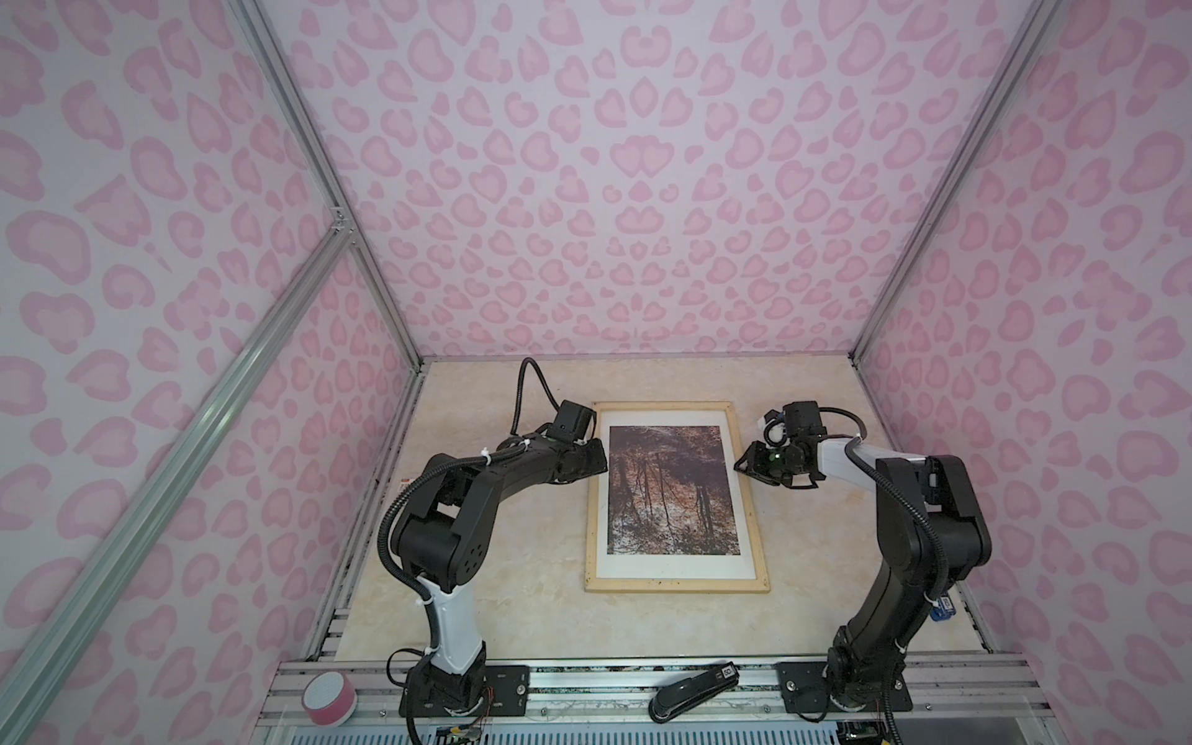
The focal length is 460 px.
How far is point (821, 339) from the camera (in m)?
1.24
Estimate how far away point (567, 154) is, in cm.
88.4
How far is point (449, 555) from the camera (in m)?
0.50
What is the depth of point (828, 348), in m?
1.26
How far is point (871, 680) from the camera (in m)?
0.66
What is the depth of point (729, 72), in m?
0.79
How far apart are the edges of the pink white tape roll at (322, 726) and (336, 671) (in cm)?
7.3
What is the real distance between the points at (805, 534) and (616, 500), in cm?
38.2
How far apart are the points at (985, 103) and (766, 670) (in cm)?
103.3
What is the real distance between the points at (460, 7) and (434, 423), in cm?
79.7
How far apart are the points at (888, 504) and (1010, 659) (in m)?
0.54
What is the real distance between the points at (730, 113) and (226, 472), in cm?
100.8
